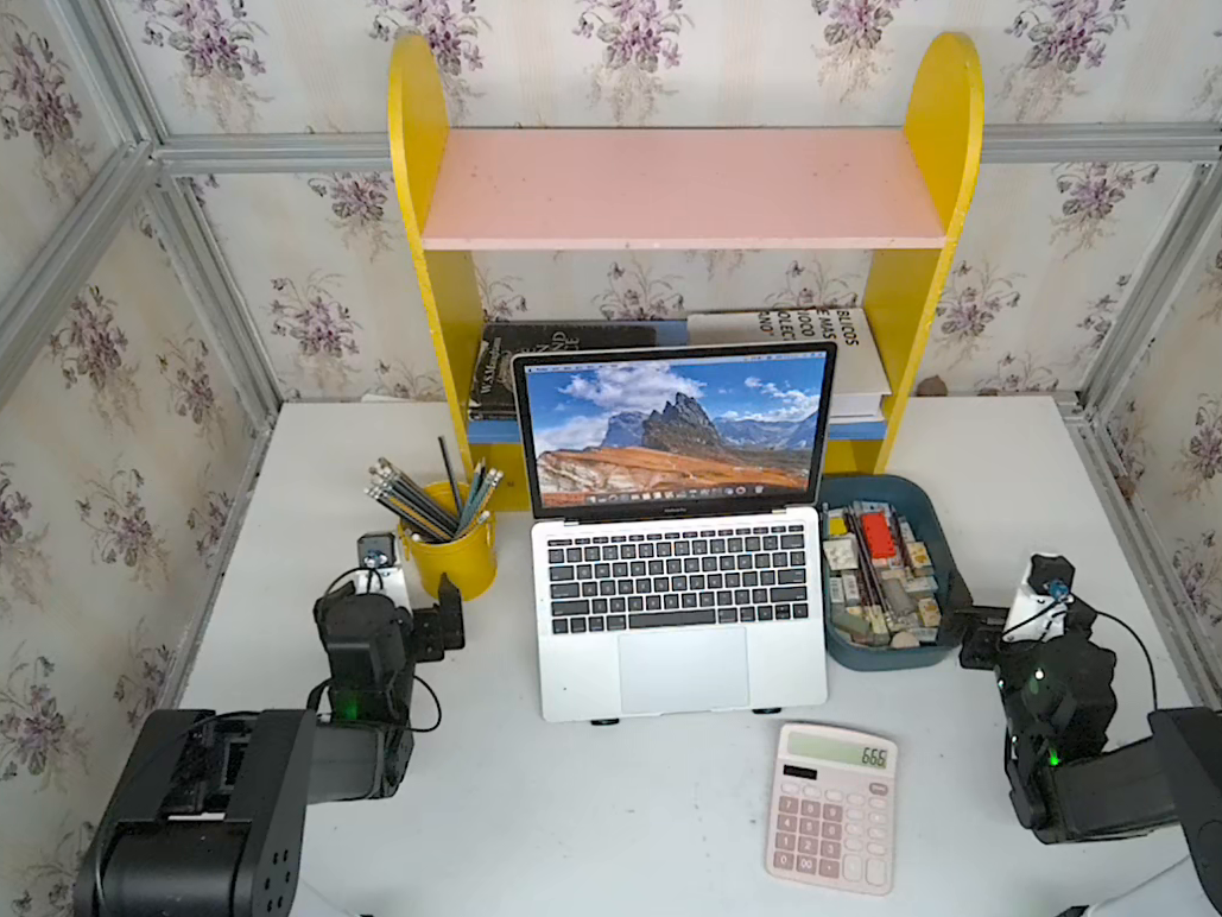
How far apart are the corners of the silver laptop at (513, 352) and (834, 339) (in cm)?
29.3
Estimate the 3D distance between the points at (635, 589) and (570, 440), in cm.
18.2
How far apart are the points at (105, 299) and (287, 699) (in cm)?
49.7
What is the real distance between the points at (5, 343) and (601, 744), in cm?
65.1
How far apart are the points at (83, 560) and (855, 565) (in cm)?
83.4
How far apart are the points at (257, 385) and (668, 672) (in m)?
0.718
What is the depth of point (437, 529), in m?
0.983
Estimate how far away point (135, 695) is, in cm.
95.9
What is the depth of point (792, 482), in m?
0.907
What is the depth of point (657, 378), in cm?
80.5
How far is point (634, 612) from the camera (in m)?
0.916
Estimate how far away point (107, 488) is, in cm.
91.9
